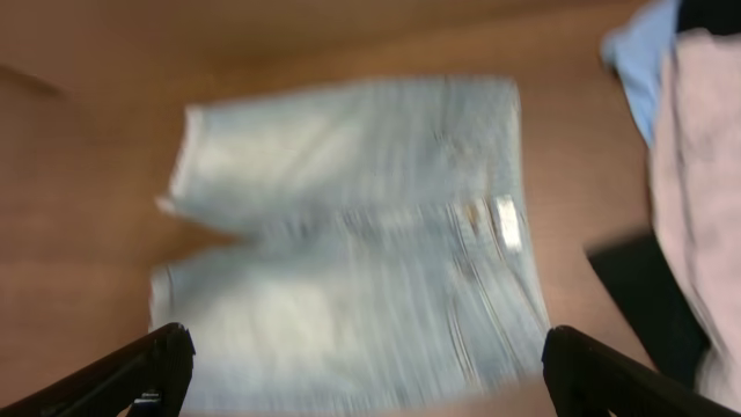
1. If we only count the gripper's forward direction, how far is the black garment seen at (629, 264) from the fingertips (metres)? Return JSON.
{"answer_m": 0.257}
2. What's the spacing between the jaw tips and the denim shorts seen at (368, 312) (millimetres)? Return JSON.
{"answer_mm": 381}
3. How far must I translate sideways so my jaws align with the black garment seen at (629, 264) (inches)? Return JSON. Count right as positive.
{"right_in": 10.6}
